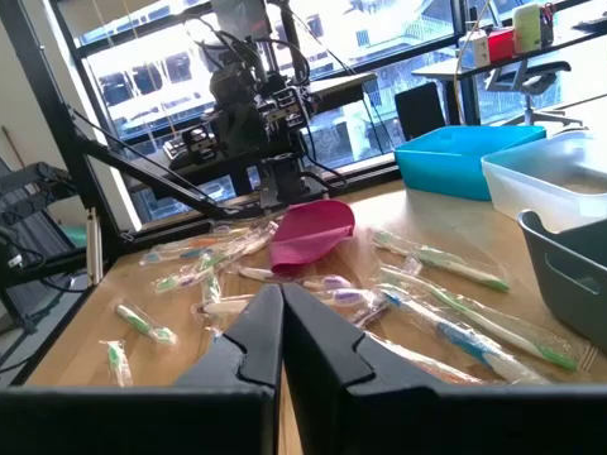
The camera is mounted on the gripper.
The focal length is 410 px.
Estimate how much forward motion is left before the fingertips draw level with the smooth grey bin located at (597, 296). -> 0.131 metres
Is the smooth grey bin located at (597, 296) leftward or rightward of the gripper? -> right
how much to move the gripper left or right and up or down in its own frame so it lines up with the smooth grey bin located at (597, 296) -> right by 0.209 metres, down by 0.075 metres
